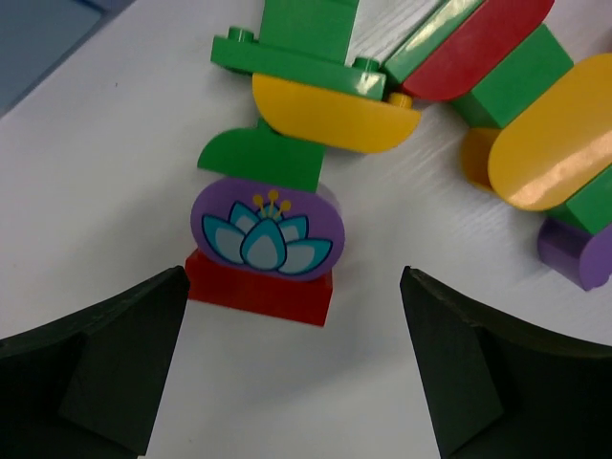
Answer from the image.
Mirror this picture across its horizontal midline: is the green brick at <538, 61> now right or left of centre? Right
Would 'it's to the left of the yellow half-round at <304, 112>' be a correct hint for locating the green brick at <538, 61> in this photo? No
